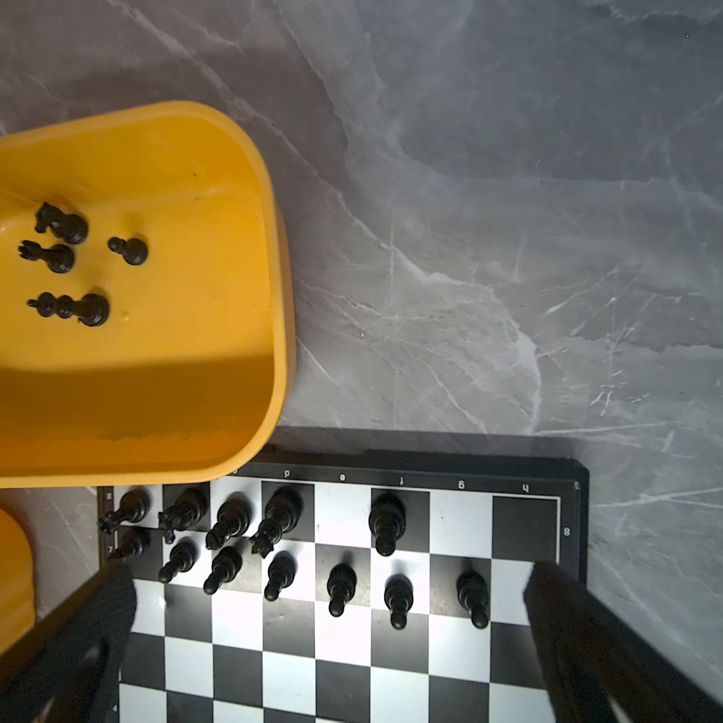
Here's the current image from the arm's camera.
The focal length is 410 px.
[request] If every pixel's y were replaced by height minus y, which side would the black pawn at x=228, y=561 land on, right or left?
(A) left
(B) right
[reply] A
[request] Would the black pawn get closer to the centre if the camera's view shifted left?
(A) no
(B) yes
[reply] B
